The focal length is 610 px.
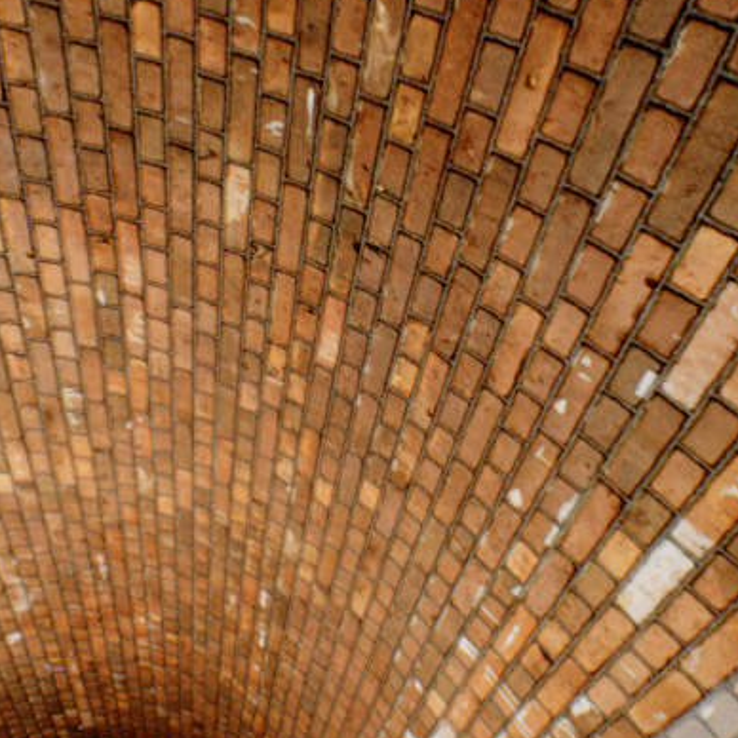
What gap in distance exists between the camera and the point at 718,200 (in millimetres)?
1052

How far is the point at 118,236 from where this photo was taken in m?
2.01

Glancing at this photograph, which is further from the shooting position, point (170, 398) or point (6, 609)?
point (6, 609)

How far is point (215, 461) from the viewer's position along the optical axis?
8.90 ft

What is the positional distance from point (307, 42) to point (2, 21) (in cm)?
85

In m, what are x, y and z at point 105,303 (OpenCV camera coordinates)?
(-0.95, -0.25, 2.22)

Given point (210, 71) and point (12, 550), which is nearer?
point (210, 71)

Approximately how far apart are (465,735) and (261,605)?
48.6 inches

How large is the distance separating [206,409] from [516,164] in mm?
1659

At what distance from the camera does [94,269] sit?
211cm

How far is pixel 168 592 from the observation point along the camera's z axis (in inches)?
144

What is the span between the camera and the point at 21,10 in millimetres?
1522

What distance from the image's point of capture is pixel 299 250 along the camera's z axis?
71.7 inches

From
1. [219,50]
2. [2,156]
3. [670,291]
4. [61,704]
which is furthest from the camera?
[61,704]

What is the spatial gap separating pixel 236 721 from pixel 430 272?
4.09 metres

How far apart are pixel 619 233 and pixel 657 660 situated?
1104 millimetres

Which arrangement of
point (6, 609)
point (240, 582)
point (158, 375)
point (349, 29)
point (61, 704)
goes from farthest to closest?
point (61, 704) → point (6, 609) → point (240, 582) → point (158, 375) → point (349, 29)

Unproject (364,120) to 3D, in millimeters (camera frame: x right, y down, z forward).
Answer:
(-11, -632, 1461)

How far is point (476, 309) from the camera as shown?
1581mm

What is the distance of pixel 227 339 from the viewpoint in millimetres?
2200

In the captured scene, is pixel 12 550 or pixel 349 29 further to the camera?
pixel 12 550

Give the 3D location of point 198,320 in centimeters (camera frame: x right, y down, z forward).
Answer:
(-60, -19, 218)

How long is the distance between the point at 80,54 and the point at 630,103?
1435mm
